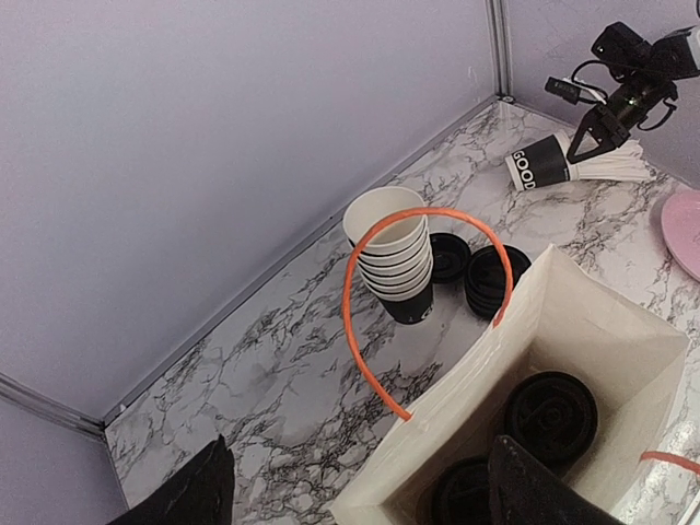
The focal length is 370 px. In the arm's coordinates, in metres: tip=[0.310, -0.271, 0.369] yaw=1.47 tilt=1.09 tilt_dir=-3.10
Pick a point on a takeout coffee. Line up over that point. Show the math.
Takeout coffee: at (550, 416)
Going straight down, the gripper lands at: (433, 488)
Offset right in the picture ~ 0.107 m
Offset up in the picture ~ 0.047 m
Picture right, in the arm's axes = (cos(yaw), sin(yaw)) = (cos(1.47), sin(1.47)) = (0.101, 0.995)
Picture up, in the arm's axes = (-sin(yaw), cos(yaw)) = (-0.995, 0.101)
Move = offset right * picture right + offset up * picture up = 0.107 * (0.101, 0.995) + 0.047 * (-0.995, 0.101) = (-0.036, 0.111) m
New position = tip + move = (0.310, -0.271) + (-0.036, 0.111) = (0.274, -0.160) m
Length of the move = sqrt((-0.036)**2 + 0.111**2) = 0.117 m
Lined up already (within 0.02 m)? 0.117 >= 0.02, so no
